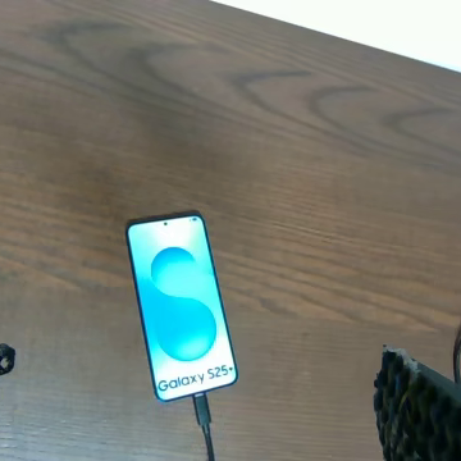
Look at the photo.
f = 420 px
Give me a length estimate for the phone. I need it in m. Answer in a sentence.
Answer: It's 0.160 m long.
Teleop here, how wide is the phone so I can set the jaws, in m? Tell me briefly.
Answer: Maybe 0.075 m.
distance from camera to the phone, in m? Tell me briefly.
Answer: About 0.366 m from the camera.
